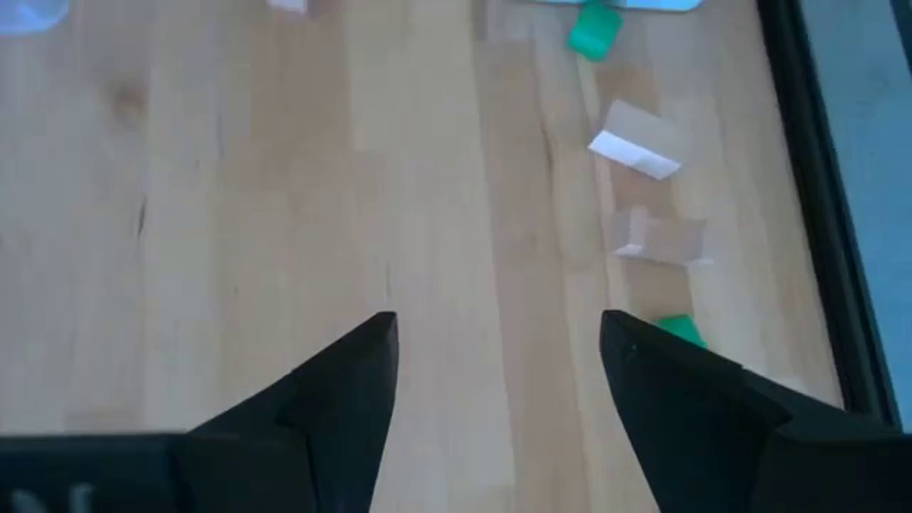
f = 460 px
Q: What's the actual width across the wood block at x=637, y=141?
Options: 0.013 m | 0.022 m | 0.038 m
A: 0.038 m
Q: Estimate, in the real 3D scene, the distance from the green block at x=593, y=34 to the wood block at x=637, y=141.
Options: 0.051 m | 0.095 m | 0.177 m | 0.028 m
A: 0.095 m
Q: From the image, estimate how long the wood block at x=637, y=141 really is.
Options: 0.061 m | 0.112 m | 0.033 m | 0.018 m
A: 0.061 m
Q: How far away does the wood block at x=637, y=141 sit from the point where this was shot?
Options: 0.320 m | 0.521 m
A: 0.320 m
